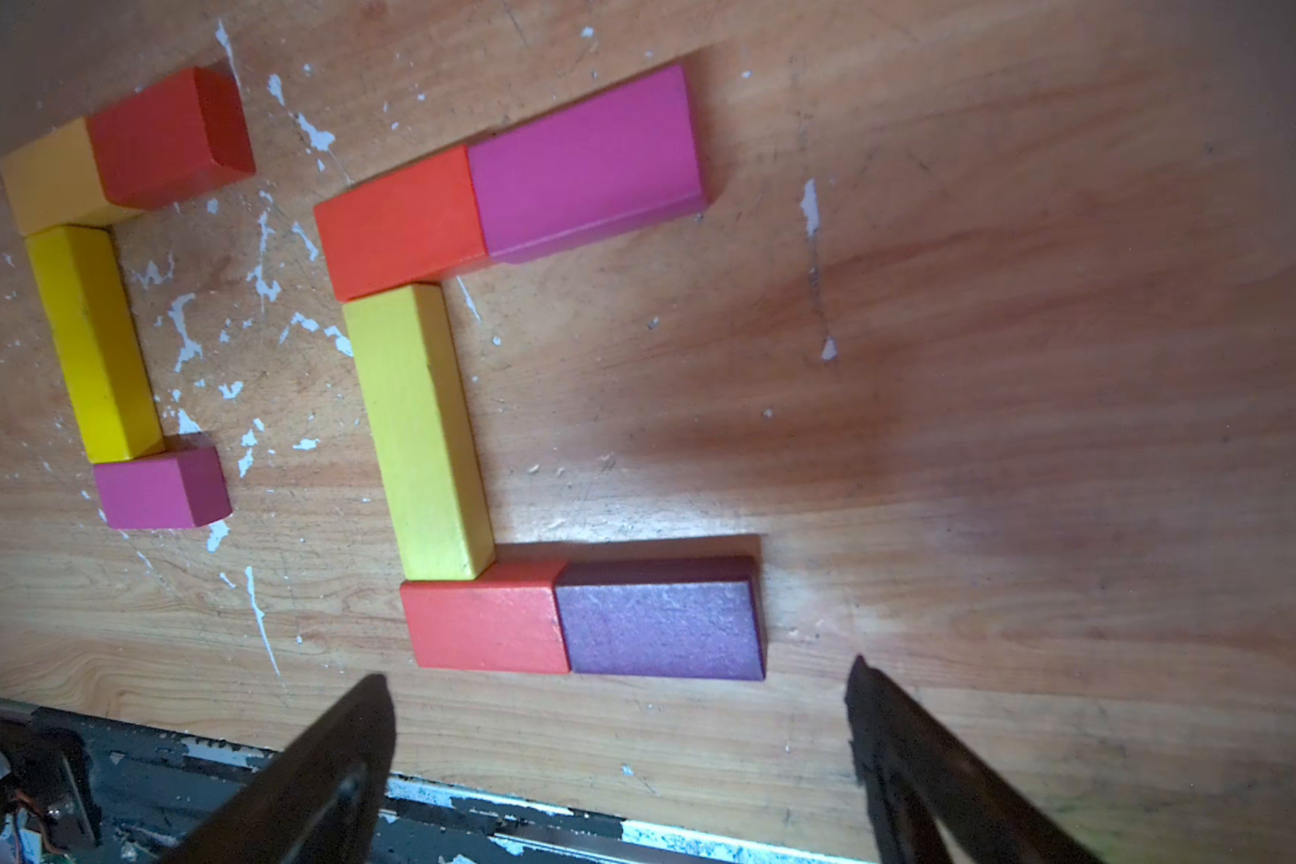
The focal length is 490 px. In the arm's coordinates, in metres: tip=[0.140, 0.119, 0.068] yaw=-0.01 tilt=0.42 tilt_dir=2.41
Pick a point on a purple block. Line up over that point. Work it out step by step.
Purple block: pixel (586, 175)
Going straight down, the gripper lands at: (676, 586)
Error right in the picture ~ -0.026 m
Error up in the picture ~ 0.102 m
Picture right, in the arm's axes = (cos(yaw), sin(yaw)) = (cos(-0.01), sin(-0.01)) = (1.000, -0.010)
Picture up, in the arm's axes = (-sin(yaw), cos(yaw)) = (0.010, 1.000)
Move = error right * picture right + error up * picture up = -0.026 * (1.000, -0.010) + 0.102 * (0.010, 1.000) = (-0.025, 0.102) m
Goal = tip + move = (0.140, 0.119) + (-0.025, 0.102) = (0.115, 0.221) m
Distance to move = sqrt((-0.025)**2 + 0.102**2) = 0.105 m
Lined up before the move (within 0.02 m)? 0.105 >= 0.02, so no
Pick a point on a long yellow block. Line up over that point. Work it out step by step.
Long yellow block: pixel (398, 322)
Going straight down, the gripper lands at: (676, 586)
Error right in the picture ~ -0.090 m
Error up in the picture ~ 0.067 m
Picture right, in the arm's axes = (cos(yaw), sin(yaw)) = (cos(-0.01), sin(-0.01)) = (1.000, -0.010)
Picture up, in the arm's axes = (-sin(yaw), cos(yaw)) = (0.010, 1.000)
Move = error right * picture right + error up * picture up = -0.090 * (1.000, -0.010) + 0.067 * (0.010, 1.000) = (-0.089, 0.068) m
Goal = tip + move = (0.140, 0.119) + (-0.089, 0.068) = (0.051, 0.187) m
Distance to move = sqrt((-0.089)**2 + 0.068**2) = 0.112 m
Lined up before the move (within 0.02 m)? 0.112 >= 0.02, so no
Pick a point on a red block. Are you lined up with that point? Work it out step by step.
Red block: pixel (172, 145)
Going straight down, the gripper lands at: (676, 586)
Error right in the picture ~ -0.179 m
Error up in the picture ~ 0.122 m
Picture right, in the arm's axes = (cos(yaw), sin(yaw)) = (cos(-0.01), sin(-0.01)) = (1.000, -0.010)
Picture up, in the arm's axes = (-sin(yaw), cos(yaw)) = (0.010, 1.000)
Move = error right * picture right + error up * picture up = -0.179 * (1.000, -0.010) + 0.122 * (0.010, 1.000) = (-0.178, 0.124) m
Goal = tip + move = (0.140, 0.119) + (-0.178, 0.124) = (-0.038, 0.243) m
Distance to move = sqrt((-0.178)**2 + 0.124**2) = 0.217 m
Lined up (within 0.02 m)? 0.217 >= 0.02, so no
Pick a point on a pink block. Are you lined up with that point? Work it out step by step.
Pink block: pixel (168, 491)
Going straight down, the gripper lands at: (676, 586)
Error right in the picture ~ -0.214 m
Error up in the picture ~ 0.003 m
Picture right, in the arm's axes = (cos(yaw), sin(yaw)) = (cos(-0.01), sin(-0.01)) = (1.000, -0.010)
Picture up, in the arm's axes = (-sin(yaw), cos(yaw)) = (0.010, 1.000)
Move = error right * picture right + error up * picture up = -0.214 * (1.000, -0.010) + 0.003 * (0.010, 1.000) = (-0.214, 0.005) m
Goal = tip + move = (0.140, 0.119) + (-0.214, 0.005) = (-0.074, 0.124) m
Distance to move = sqrt((-0.214)**2 + 0.005**2) = 0.214 m
Lined up (within 0.02 m)? 0.214 >= 0.02, so no
